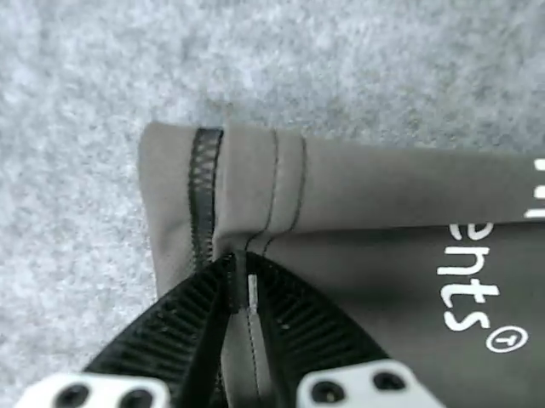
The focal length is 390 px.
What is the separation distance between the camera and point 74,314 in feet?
0.41

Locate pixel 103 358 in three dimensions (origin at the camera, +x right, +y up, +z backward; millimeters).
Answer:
(-34, -34, -82)

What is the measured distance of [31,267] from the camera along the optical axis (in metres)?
0.12

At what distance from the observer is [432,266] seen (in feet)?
0.40

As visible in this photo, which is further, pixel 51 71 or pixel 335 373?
pixel 51 71

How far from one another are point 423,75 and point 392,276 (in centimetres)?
6.0

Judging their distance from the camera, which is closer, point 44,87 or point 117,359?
point 117,359

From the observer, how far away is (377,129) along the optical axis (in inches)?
4.32

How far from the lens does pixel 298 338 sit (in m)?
0.09

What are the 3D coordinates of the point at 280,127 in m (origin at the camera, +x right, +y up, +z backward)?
(0.005, 0.020, -0.109)

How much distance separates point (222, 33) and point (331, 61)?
0.03 meters

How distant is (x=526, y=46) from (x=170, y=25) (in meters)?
0.10

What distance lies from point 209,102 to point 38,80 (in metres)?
0.04

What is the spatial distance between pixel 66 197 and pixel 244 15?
0.07 metres

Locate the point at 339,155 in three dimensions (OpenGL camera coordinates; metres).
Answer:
(0.021, 0.012, -0.106)

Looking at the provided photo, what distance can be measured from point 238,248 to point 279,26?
6.3cm

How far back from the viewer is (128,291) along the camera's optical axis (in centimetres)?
12.4

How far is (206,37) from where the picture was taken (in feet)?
0.33

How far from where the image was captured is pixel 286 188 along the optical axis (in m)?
0.11

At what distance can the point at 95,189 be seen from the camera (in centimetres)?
11.4

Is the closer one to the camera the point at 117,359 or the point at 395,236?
the point at 117,359
